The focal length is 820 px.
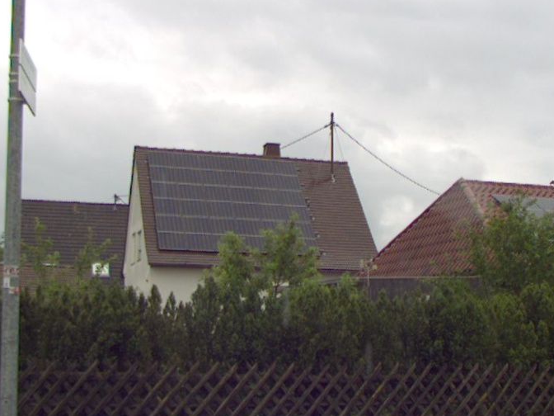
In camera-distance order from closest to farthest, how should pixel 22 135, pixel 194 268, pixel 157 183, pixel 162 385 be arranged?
pixel 22 135
pixel 162 385
pixel 194 268
pixel 157 183

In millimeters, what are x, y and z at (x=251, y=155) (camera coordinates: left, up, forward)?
(1098, 2105, 34986)

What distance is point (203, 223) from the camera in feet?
102

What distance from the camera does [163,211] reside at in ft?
102

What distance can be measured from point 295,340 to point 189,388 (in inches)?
45.7

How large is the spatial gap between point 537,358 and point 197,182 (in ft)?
80.9

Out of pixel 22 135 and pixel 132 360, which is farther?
pixel 132 360

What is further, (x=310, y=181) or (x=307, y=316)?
(x=310, y=181)

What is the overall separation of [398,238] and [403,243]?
17.1 inches

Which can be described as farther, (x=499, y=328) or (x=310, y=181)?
(x=310, y=181)

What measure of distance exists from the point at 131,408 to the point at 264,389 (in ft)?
4.19

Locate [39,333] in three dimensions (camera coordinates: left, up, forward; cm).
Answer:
(231, -116, 775)

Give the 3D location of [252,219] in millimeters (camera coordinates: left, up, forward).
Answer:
(967, -424, 32099)

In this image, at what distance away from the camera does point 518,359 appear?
8.66 metres

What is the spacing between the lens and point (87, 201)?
53.6m

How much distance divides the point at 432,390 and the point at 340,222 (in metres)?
25.3

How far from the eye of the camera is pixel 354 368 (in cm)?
833

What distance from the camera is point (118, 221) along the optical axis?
52.8 meters

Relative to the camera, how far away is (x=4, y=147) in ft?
23.0

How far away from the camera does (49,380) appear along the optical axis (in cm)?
730

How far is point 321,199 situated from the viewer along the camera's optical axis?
3414 centimetres

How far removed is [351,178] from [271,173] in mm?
3576

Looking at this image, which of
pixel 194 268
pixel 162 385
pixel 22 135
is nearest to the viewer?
pixel 22 135
